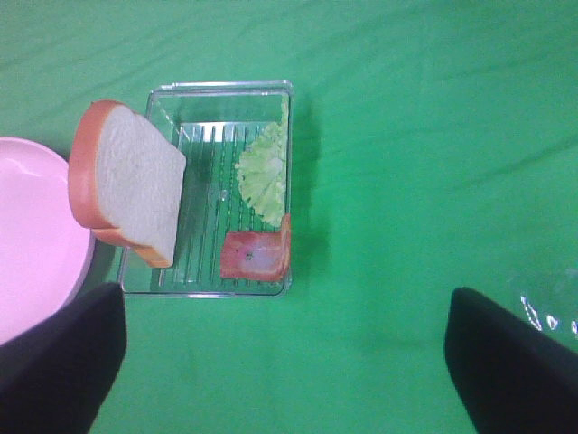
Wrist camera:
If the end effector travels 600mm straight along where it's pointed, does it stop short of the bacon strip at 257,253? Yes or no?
no

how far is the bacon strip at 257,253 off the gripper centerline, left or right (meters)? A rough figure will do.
I'd say 0.02m left.

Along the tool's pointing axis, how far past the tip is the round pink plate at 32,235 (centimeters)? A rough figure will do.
28cm.

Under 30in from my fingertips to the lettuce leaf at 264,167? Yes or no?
yes

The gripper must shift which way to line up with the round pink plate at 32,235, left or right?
Left, I think.

